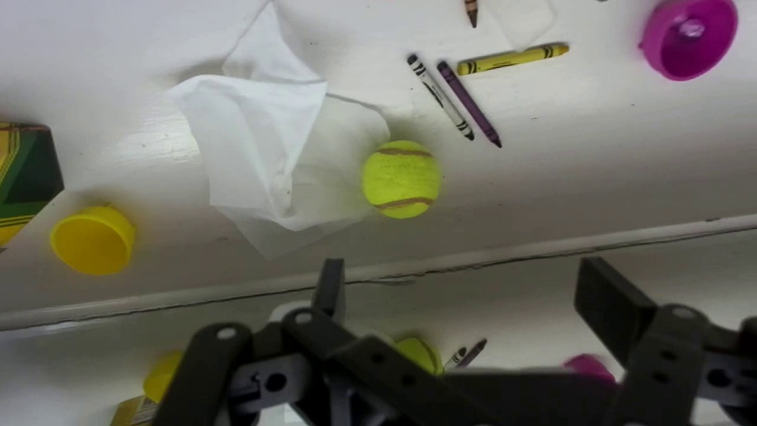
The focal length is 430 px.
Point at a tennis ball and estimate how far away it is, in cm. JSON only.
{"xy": [401, 179], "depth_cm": 32.8}
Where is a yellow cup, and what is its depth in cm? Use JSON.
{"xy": [95, 239], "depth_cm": 37.9}
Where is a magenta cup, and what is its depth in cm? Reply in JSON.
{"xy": [689, 39], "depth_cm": 32.2}
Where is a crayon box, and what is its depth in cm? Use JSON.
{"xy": [26, 172], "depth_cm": 31.7}
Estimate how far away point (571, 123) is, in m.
0.380
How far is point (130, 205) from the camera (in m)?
0.386
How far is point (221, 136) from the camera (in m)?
0.357
